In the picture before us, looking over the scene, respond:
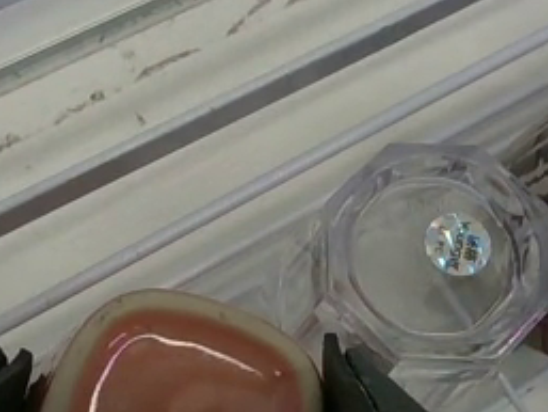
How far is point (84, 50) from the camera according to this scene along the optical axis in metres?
0.277

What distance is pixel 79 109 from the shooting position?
0.862ft

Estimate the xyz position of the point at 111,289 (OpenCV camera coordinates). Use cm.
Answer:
(-4.8, 2.5, 24.4)

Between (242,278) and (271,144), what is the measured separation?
0.046m

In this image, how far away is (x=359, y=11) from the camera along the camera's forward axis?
11.39 inches

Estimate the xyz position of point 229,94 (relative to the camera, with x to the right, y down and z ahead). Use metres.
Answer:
(-0.015, -0.035, 0.271)

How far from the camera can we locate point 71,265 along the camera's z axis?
0.806 feet

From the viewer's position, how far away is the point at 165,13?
0.285 metres

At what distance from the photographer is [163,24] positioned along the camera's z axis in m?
0.278

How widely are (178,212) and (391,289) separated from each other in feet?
0.353

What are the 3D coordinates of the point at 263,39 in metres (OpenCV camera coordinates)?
(-0.004, -0.055, 0.280)

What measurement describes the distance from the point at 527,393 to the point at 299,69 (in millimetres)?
125

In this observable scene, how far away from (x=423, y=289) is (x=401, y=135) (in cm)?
12.0

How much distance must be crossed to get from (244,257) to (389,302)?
0.315 feet

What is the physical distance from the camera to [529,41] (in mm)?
289

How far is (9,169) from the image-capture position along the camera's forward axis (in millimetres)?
253

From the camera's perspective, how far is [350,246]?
164mm
